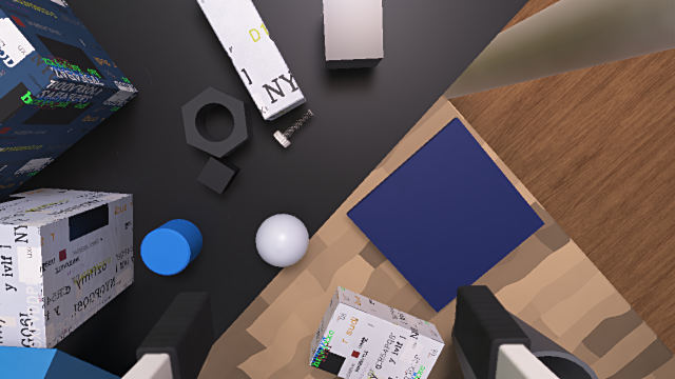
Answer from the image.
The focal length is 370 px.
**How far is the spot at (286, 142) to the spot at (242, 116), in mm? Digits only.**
33

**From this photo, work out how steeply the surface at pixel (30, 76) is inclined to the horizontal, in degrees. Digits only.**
0

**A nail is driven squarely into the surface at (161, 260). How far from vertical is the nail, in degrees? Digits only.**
0

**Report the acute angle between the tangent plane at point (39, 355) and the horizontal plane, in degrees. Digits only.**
45

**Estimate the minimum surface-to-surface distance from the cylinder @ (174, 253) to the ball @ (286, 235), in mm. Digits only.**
42

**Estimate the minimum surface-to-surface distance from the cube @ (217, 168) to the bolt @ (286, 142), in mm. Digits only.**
34

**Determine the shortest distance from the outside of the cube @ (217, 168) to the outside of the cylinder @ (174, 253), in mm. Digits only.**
34

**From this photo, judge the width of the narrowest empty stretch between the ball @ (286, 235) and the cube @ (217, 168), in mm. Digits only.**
33

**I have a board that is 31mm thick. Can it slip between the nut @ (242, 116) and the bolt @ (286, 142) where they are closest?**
No

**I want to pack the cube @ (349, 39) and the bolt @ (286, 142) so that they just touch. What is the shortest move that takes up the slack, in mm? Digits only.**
29

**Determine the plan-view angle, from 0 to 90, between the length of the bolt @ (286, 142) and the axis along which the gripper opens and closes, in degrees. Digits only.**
41

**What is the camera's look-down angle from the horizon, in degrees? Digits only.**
80

